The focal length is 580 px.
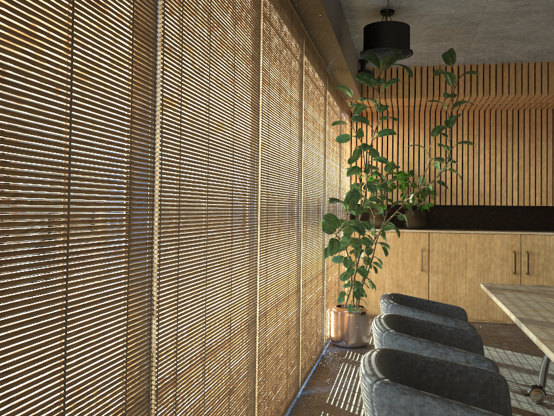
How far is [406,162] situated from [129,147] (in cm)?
751

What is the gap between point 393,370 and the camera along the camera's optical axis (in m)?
2.59

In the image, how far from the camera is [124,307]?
185 centimetres

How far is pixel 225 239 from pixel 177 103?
839mm

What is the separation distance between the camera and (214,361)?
2722 millimetres

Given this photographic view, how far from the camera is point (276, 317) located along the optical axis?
158 inches

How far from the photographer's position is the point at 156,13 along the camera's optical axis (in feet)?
6.66

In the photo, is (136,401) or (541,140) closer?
(136,401)

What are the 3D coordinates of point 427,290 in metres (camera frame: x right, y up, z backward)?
(2.13, -1.17, -8.27)

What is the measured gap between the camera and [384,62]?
5610 mm

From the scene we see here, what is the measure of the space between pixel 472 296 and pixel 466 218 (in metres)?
1.34

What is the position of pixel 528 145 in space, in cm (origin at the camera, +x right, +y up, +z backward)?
(373, 92, -854)

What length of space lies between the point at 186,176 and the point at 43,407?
1.10 m

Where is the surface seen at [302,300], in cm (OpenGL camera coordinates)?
(22, -79, -500)

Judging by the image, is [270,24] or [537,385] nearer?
[270,24]

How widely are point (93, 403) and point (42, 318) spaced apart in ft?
1.23

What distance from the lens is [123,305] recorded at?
1.83m

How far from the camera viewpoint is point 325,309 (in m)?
6.39

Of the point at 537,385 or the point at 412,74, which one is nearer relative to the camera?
the point at 537,385

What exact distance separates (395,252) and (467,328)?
4676mm

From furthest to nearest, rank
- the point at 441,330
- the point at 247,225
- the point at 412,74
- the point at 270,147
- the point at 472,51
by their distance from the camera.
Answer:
the point at 472,51 → the point at 412,74 → the point at 270,147 → the point at 441,330 → the point at 247,225

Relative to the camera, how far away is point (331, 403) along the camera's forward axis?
184 inches

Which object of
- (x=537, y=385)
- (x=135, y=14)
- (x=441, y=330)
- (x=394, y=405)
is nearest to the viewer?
(x=135, y=14)
